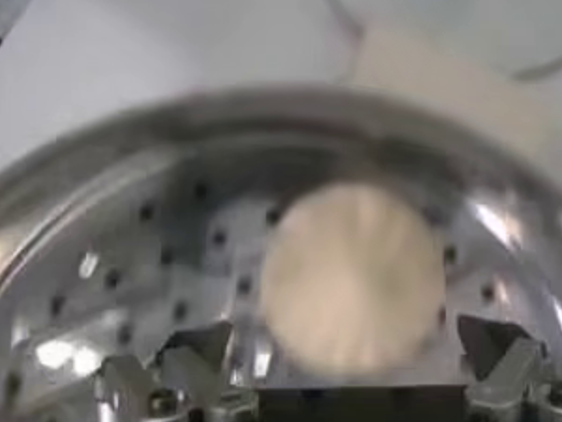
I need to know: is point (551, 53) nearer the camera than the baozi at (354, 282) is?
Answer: No
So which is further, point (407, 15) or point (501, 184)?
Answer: point (407, 15)
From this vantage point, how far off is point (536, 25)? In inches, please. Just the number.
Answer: 16.8
